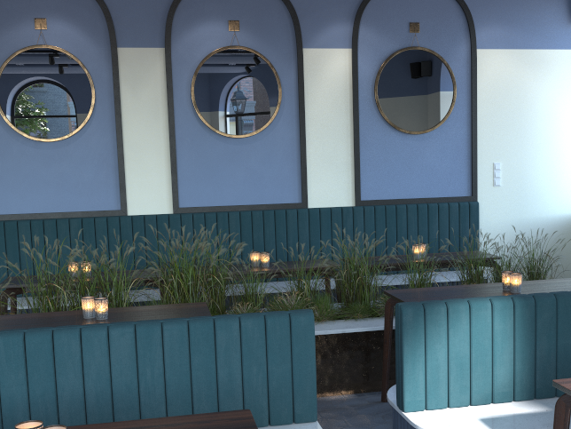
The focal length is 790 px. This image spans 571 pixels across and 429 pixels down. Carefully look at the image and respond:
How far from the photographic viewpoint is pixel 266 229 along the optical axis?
300 inches

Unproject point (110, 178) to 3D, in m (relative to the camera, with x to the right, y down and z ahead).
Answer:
(-1.62, -0.33, 7.42)

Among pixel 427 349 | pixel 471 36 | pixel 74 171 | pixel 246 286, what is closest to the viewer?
pixel 427 349

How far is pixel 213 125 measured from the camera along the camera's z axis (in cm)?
754

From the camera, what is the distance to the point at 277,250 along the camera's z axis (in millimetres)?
7648

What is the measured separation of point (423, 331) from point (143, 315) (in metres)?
1.77

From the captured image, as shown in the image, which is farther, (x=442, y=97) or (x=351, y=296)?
(x=442, y=97)

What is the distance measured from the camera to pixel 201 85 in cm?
750

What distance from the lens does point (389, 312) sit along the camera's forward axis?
5083 millimetres

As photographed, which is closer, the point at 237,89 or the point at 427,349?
the point at 427,349

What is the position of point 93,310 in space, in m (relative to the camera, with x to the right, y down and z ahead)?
(-1.09, 0.55, 4.53)

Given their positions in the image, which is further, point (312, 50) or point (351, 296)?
point (312, 50)

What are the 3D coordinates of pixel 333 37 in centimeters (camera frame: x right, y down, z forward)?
(47, -170, 770)

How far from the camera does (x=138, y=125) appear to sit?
744 cm

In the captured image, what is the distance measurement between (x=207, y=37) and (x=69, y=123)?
150 cm

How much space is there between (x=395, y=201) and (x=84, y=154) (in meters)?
3.02

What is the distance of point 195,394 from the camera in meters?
3.37

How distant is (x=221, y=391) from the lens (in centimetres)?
338

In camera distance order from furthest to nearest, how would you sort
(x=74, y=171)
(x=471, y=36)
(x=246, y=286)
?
(x=471, y=36) > (x=74, y=171) > (x=246, y=286)

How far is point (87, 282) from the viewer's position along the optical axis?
5535 millimetres

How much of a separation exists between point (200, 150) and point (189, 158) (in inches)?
5.2

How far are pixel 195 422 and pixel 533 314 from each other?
1.79 m

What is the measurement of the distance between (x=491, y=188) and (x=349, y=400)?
3630mm
